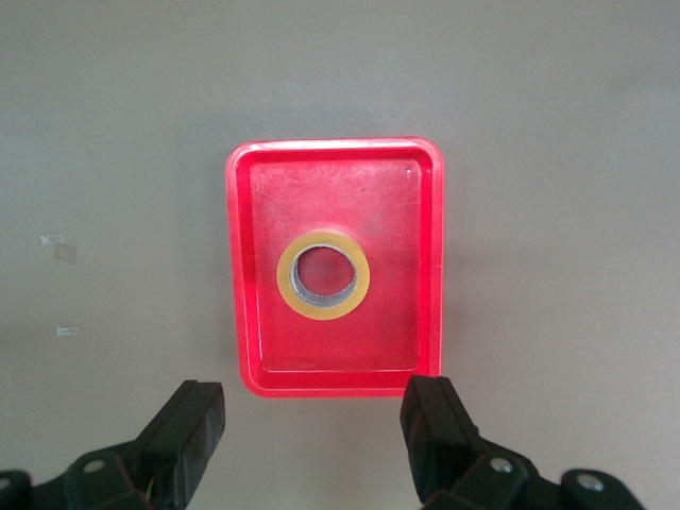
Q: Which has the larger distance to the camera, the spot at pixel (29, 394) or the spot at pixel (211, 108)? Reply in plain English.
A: The spot at pixel (29, 394) is the more distant one.
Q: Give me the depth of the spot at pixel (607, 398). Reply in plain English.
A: The depth is 56.8 centimetres.
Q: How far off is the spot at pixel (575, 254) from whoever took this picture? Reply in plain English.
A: Somewhere near 53.4 centimetres.
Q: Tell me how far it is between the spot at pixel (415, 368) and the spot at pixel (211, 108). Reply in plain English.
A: About 43.6 centimetres, straight-line.
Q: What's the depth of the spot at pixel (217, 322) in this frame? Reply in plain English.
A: I'd estimate 56.9 centimetres.
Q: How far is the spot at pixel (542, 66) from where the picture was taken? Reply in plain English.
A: I'd estimate 49.5 centimetres.
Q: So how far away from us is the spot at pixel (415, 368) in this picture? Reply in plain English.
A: 56.8 centimetres from the camera.
